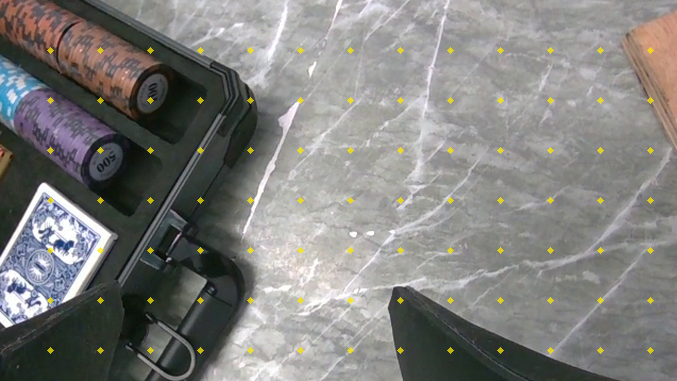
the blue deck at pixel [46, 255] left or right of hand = left
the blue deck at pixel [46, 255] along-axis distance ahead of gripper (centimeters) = 9.4
